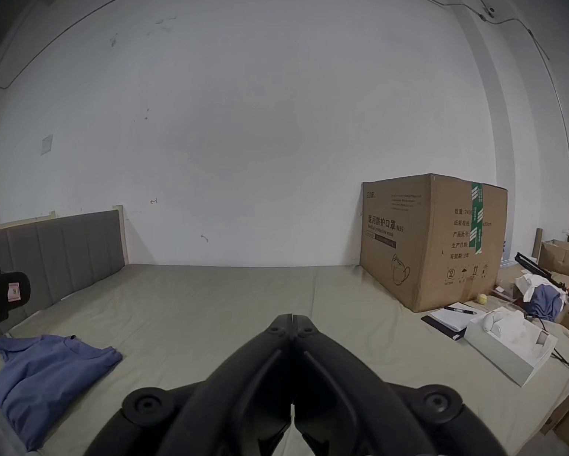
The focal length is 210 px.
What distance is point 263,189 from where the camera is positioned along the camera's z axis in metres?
1.139

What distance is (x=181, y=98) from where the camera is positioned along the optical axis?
1028 millimetres

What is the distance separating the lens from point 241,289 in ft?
2.840

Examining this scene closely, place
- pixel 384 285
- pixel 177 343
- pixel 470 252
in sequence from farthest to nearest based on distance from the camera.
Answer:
pixel 384 285 > pixel 470 252 > pixel 177 343

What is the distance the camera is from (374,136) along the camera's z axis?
1113 millimetres

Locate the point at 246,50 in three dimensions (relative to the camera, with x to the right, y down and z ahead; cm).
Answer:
(-24.4, -111.1, 99.7)

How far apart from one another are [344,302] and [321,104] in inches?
41.60

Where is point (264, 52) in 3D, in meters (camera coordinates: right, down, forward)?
(-0.134, -1.091, 1.005)

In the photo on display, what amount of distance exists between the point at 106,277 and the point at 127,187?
56.8 centimetres

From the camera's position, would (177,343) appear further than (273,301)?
No

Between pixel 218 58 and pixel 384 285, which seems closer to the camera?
pixel 384 285

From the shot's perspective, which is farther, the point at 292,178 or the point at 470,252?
the point at 292,178

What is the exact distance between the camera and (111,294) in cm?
68.2

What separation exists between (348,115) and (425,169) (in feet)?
2.037

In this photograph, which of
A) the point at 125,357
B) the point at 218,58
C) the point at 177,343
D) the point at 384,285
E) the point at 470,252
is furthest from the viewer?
the point at 218,58

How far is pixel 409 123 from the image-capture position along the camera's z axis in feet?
3.589

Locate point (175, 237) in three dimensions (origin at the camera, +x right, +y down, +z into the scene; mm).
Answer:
(-650, 56, 1149)

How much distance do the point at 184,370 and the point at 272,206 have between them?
910mm

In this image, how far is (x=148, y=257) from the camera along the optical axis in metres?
1.153

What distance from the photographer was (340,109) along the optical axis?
1084 mm

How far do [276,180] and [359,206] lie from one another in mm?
503

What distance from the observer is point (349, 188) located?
3.814 feet

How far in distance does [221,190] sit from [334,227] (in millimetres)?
677
